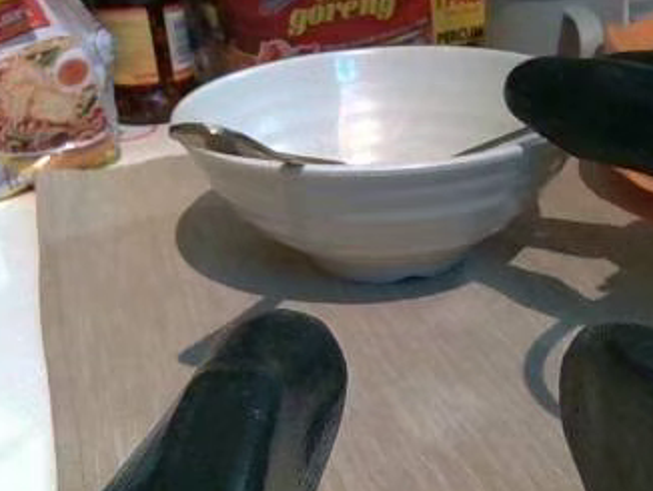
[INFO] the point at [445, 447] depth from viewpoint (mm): 228
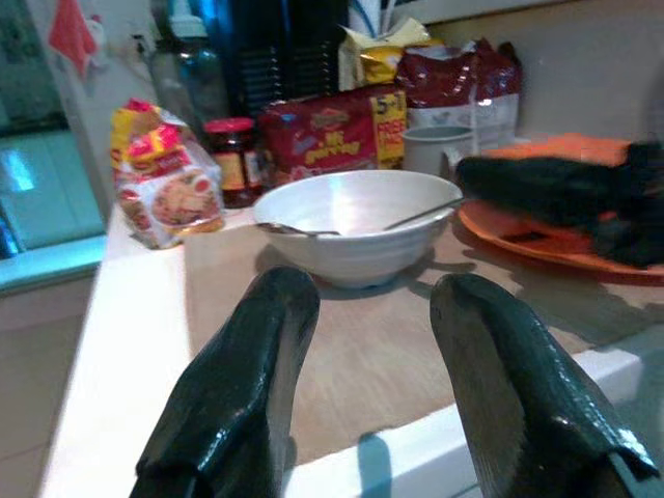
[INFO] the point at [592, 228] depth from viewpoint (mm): 203
